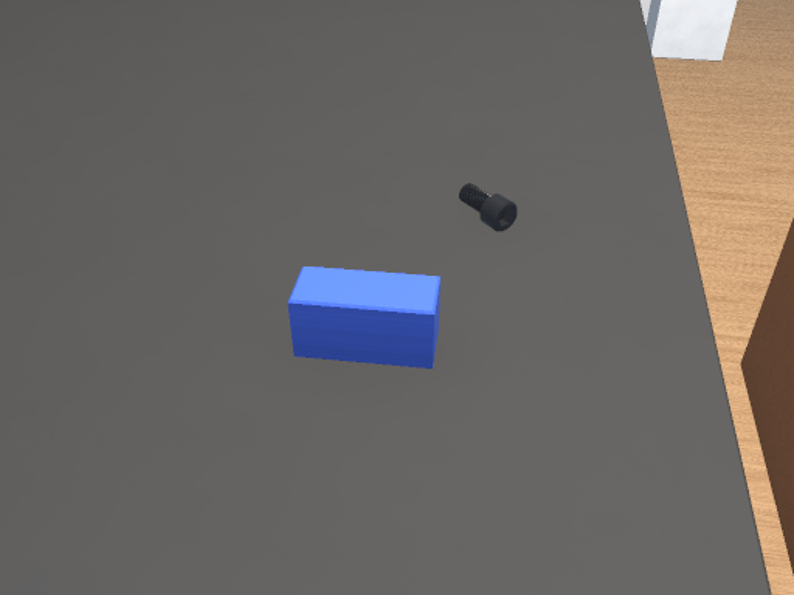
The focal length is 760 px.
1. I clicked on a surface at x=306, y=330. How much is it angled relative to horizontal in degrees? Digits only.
90
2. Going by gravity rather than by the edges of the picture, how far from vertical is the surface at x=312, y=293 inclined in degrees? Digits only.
89
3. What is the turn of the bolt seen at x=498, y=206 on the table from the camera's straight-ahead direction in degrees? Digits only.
35
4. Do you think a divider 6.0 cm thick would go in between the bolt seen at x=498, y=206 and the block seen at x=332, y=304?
Yes.
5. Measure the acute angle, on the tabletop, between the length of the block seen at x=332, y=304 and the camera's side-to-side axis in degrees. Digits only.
8
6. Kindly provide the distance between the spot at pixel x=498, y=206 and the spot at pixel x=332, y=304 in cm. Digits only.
17.9
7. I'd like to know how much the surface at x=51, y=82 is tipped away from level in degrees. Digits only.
0
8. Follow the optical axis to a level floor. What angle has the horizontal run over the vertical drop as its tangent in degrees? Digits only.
52
